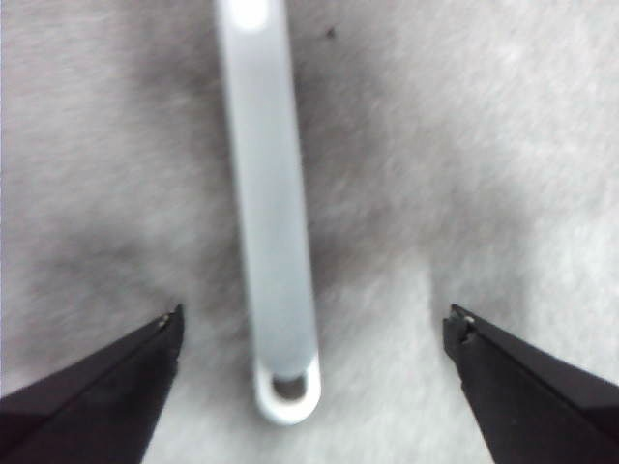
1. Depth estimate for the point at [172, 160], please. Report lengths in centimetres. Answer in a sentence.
The z-distance from the camera to the point at [172, 160] is 14.1 cm.
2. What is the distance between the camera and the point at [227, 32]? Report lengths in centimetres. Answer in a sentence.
From where the picture was taken, the point at [227, 32] is about 13.1 cm away.
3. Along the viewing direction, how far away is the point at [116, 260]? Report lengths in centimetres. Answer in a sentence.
The distance from the camera to the point at [116, 260] is 13.6 cm.
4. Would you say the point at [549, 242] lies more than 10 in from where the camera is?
No
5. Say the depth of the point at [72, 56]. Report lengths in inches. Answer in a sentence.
The distance from the camera to the point at [72, 56] is 5.5 in.
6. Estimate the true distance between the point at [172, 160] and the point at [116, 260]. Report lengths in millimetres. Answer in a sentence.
Going straight from the point at [172, 160] to the point at [116, 260] covers 36 mm.
